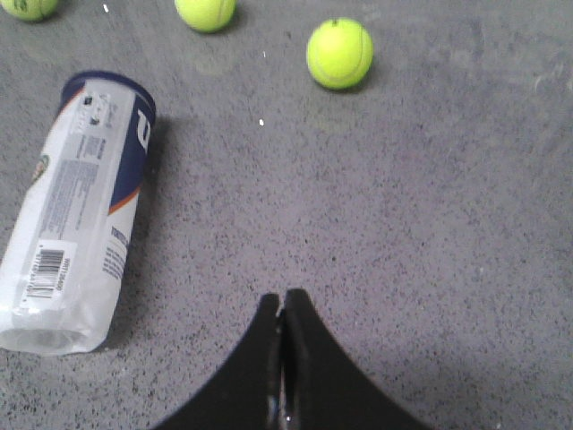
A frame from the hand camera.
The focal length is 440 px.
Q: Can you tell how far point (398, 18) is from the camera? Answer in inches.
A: Around 21.4 in.
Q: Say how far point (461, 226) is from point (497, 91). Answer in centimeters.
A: 18.3 cm or so.
